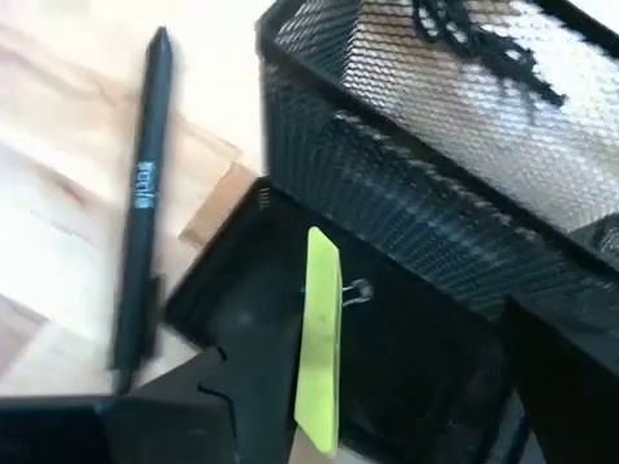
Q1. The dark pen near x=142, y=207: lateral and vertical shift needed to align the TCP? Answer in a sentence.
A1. You point straight at the dark pen near x=142, y=207 after moving 3.7 in left and 0.4 in up.

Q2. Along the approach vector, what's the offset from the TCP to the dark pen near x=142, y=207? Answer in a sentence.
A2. The forward distance from the fingertips along the gripper's pointing direction to the dark pen near x=142, y=207 is 2.1 in.

